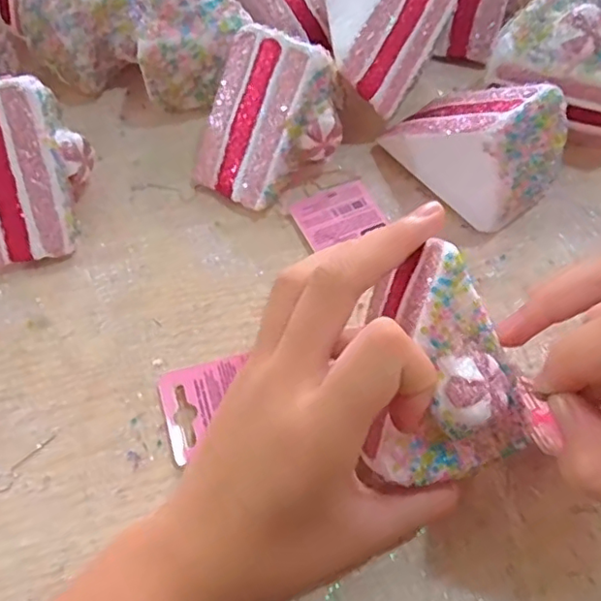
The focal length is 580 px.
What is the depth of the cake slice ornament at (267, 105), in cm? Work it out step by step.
Opposite edges: (303, 41), (248, 209)
Real span ~ 9.3 cm
Apparent span = sqrt((303 - 248)**2 + (209 - 41)**2) = 177 px
Distance = focal length * real span / apparent span = 580 * 9.3 / 177 = 30.5 cm
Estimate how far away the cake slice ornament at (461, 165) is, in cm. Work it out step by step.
Opposite edges: (378, 140), (566, 140)
Real span ~ 9.8 cm
Apparent span = 566 - 378 = 188 px
Distance = focal length * real span / apparent span = 580 * 9.8 / 188 = 30.2 cm
